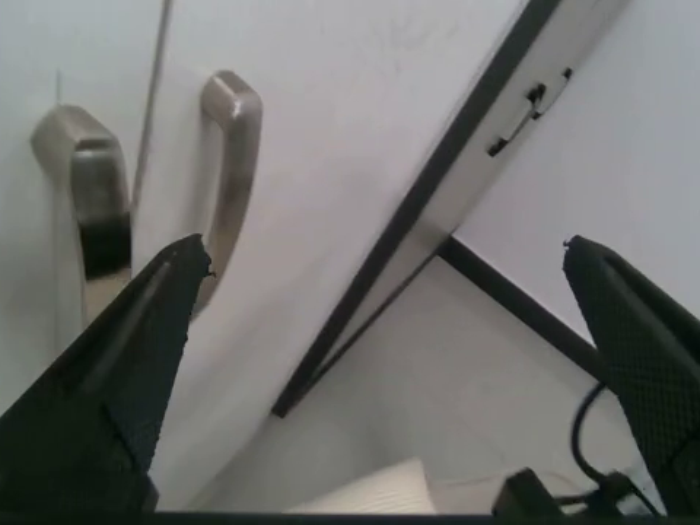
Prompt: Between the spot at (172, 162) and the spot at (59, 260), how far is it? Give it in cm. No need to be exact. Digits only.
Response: 5

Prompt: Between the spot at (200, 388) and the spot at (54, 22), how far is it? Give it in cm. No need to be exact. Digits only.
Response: 28

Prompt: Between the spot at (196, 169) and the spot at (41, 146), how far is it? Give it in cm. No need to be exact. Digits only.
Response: 7

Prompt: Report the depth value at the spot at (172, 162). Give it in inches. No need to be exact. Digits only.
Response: 7

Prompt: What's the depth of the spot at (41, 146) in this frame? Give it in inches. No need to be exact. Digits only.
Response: 5

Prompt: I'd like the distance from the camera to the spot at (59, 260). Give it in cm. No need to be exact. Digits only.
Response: 15

